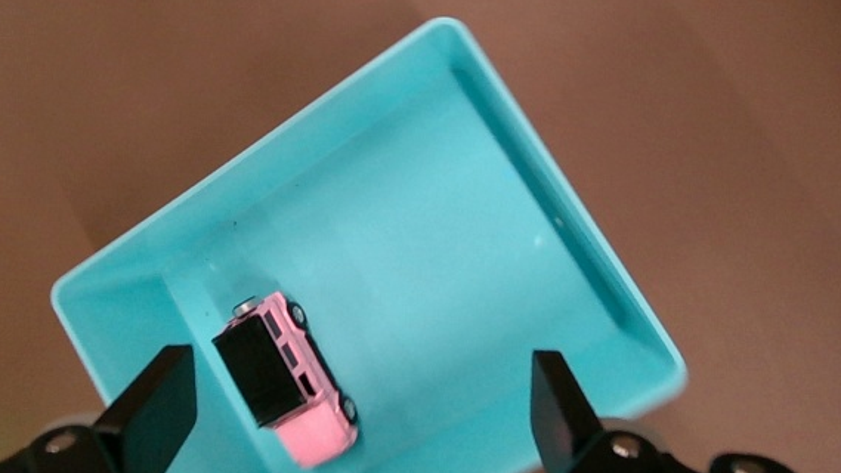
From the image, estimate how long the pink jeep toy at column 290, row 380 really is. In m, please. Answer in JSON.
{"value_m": 0.124}
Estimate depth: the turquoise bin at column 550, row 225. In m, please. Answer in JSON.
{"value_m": 0.398}
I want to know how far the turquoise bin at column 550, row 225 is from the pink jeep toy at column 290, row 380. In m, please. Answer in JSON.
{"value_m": 0.207}
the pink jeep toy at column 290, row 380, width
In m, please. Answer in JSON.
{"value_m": 0.060}
